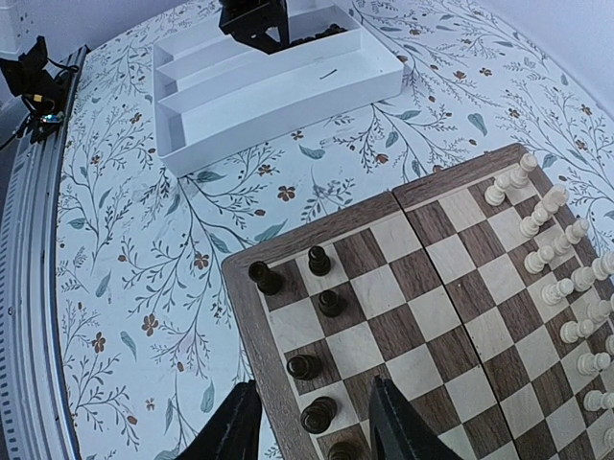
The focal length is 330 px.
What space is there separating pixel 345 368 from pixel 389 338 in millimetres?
34

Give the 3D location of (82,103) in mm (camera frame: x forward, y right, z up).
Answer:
(433, -382, 210)

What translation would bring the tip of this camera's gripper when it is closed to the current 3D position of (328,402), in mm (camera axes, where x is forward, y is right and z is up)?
(87, 11, -54)

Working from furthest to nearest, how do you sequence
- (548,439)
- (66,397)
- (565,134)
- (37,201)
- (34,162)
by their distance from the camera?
(34,162) → (37,201) → (565,134) → (66,397) → (548,439)

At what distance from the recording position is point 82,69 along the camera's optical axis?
1.631 feet

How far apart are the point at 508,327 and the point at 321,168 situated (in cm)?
20.6

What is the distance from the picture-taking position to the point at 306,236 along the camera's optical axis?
0.241 m

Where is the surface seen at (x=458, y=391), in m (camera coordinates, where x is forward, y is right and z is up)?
(0.178, 0.096, -0.105)

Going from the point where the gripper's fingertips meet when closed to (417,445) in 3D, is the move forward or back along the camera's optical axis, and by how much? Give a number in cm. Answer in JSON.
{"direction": "back", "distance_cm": 3.5}

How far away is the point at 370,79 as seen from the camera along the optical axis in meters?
0.293

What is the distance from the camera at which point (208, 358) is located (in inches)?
9.23

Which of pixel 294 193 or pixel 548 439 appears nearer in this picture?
pixel 548 439

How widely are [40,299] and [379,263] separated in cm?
36.0

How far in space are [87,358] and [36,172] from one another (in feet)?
1.046

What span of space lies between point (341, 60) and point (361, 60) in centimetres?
2.5

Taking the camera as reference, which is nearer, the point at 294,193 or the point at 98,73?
the point at 294,193

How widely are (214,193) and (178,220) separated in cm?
4.3

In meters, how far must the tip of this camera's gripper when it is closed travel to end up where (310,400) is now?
0.114

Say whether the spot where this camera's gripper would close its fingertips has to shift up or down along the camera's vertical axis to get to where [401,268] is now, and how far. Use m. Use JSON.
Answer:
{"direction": "up", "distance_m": 0.024}

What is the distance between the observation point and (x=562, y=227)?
213mm

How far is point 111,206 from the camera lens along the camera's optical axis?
31.7cm

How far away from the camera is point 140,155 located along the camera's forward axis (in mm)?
343

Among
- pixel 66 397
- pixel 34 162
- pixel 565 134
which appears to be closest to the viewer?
pixel 66 397

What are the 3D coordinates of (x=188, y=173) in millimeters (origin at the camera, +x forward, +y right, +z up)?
(317, -123, 55)

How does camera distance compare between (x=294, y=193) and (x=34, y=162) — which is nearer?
(x=294, y=193)

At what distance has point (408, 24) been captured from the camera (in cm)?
39.2

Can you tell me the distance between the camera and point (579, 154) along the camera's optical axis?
26.6 cm
